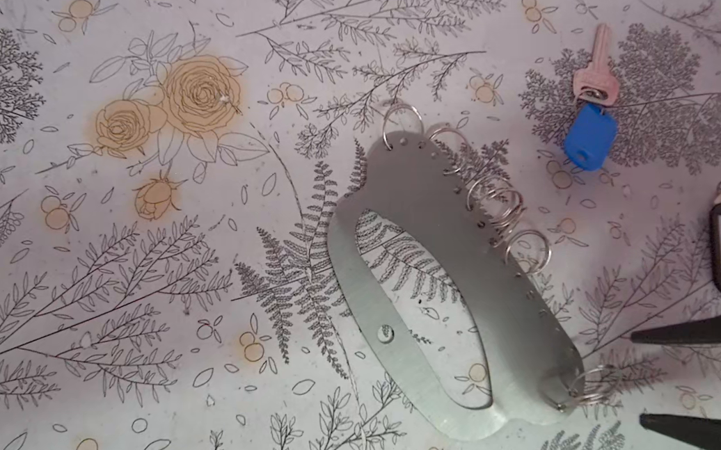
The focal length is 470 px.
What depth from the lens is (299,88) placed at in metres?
0.247

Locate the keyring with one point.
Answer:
(449, 295)

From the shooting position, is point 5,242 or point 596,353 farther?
point 596,353

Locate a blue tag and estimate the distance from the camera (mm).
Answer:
[588,135], 261 mm

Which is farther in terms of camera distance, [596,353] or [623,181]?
[623,181]

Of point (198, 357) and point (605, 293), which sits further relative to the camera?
point (605, 293)

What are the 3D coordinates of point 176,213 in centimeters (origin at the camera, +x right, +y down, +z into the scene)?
(-9.0, -0.5, 22.0)

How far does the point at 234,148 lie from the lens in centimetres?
23.3

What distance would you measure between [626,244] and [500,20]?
0.448 ft

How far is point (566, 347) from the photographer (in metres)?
0.237

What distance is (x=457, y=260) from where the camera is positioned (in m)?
0.240

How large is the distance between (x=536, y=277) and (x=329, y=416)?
0.403 ft

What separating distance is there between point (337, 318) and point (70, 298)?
4.81 inches

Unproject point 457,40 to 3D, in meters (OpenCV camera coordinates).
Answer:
(0.054, -0.098, 0.272)

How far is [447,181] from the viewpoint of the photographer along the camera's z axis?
0.249m

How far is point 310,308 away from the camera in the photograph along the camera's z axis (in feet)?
0.726

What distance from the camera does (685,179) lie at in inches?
10.88

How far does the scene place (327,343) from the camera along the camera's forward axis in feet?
0.718

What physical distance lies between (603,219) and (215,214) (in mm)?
204
